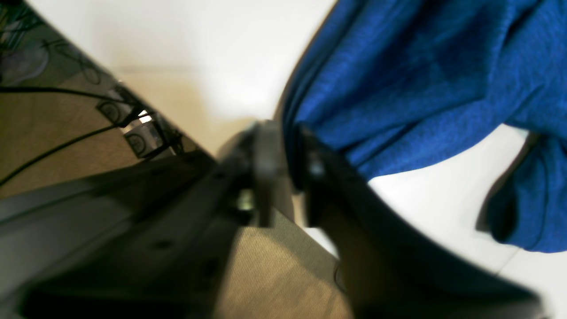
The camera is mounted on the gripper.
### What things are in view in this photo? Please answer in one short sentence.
A blue cloth, a white table, a dark gripper, black cables and a brown floor are in view.

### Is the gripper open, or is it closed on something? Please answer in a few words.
Closed on the fabric.

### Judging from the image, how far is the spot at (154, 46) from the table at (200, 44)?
Approx. 2.3 centimeters

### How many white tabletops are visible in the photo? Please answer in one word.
One.

